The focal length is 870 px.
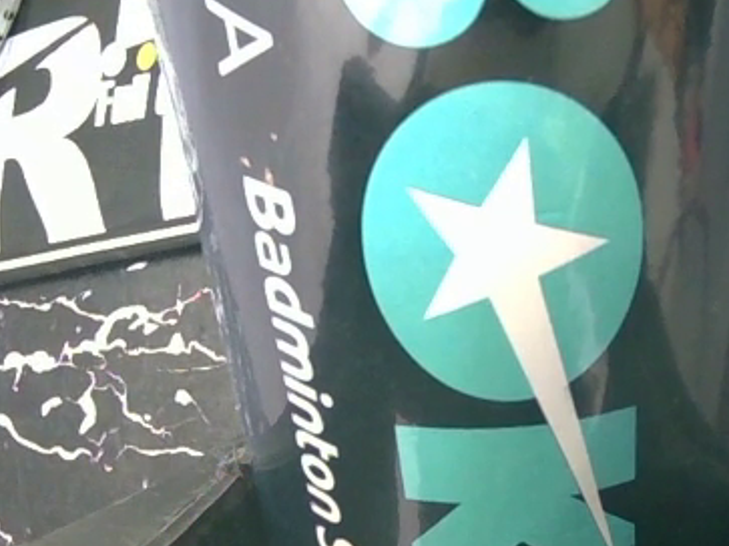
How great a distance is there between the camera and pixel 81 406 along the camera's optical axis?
37.4 cm

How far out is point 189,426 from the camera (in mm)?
345

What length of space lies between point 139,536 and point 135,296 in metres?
0.286

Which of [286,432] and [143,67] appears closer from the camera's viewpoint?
[286,432]

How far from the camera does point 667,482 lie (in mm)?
84

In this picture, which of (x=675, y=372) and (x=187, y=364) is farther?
(x=187, y=364)

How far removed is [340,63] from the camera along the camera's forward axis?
0.073m

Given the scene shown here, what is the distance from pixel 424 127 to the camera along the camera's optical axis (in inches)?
2.84

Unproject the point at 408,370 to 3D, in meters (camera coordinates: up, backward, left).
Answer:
(-0.009, -0.080, -0.004)

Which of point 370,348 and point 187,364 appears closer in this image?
point 370,348

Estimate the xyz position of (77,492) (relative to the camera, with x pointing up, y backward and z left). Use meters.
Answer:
(-0.088, -0.366, 0.112)

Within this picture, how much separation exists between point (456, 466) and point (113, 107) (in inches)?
12.71

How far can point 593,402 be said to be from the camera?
7.9cm

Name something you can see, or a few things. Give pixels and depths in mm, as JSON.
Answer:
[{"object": "tube", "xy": [491, 143], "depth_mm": 71}]

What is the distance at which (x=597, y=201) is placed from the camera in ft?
0.237

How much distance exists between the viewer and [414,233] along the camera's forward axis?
7.5cm

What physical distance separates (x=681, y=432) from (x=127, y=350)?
31.1 centimetres
